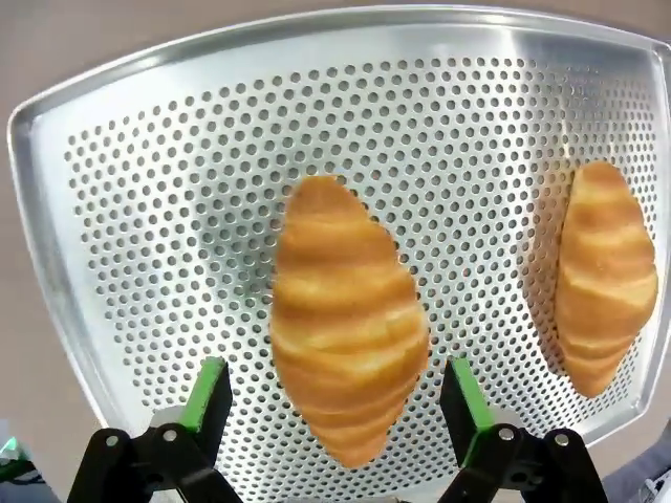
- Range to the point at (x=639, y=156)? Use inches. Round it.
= 7
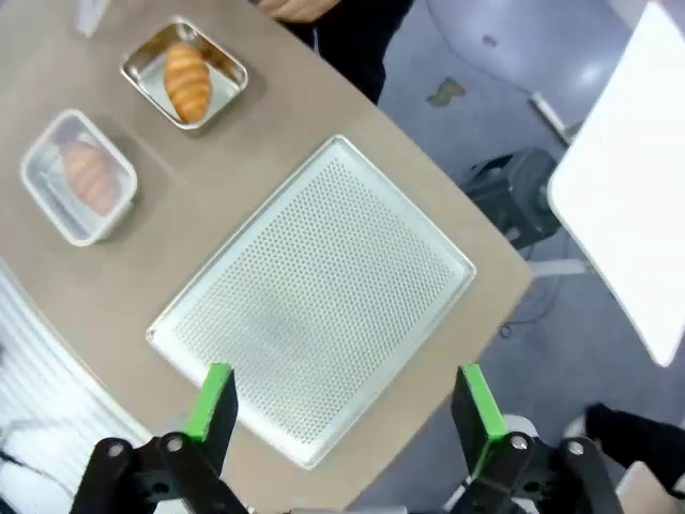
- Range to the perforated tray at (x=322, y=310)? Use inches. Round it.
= 22
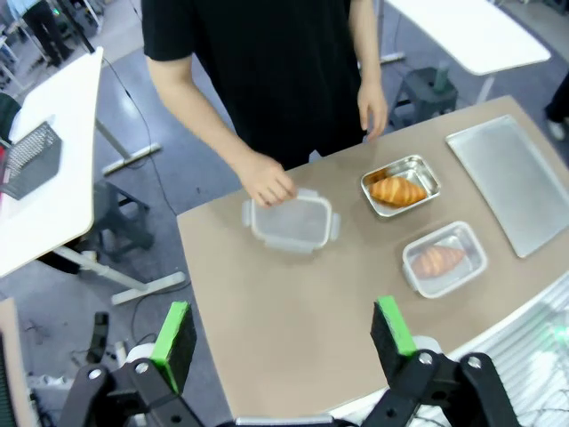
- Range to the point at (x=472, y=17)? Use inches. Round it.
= 44
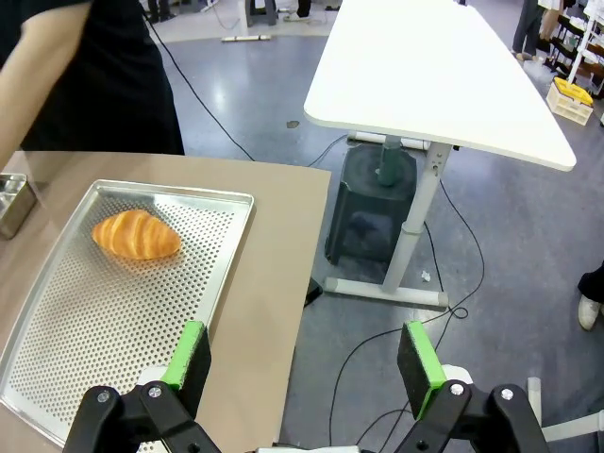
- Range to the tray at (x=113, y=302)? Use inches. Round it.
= 16
